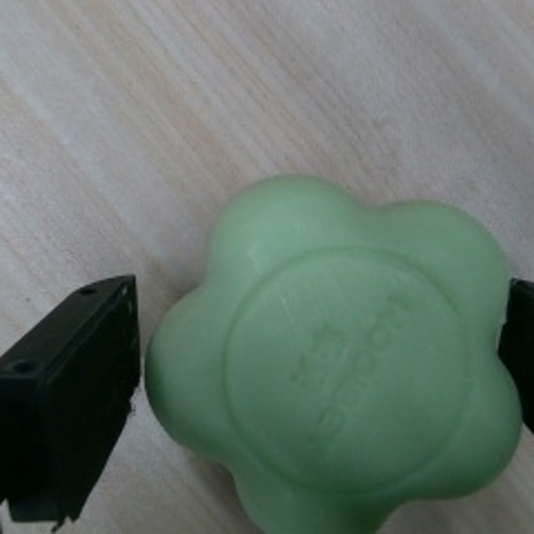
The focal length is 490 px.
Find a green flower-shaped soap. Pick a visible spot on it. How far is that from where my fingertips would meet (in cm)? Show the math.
Where the fingertips would meet: at (308, 294), depth ≈ 11.2 cm
Green flower-shaped soap: at (334, 361), depth ≈ 7.5 cm
Ahead = object depth - fingertip depth = 7.5 - 11.2 = -3.7 cm
Right of the fingertips ≈ 0.1 cm
Down from the fingertips ≈ 0.8 cm
Total distance = sqrt(ahead^2 + right^2 + down^2) = sqrt((-3.7)^2 + 0.1^2 + 0.8^2) = 3.8 cm
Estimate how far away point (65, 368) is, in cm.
6.4
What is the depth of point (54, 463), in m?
0.062
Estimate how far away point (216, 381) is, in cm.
7.8
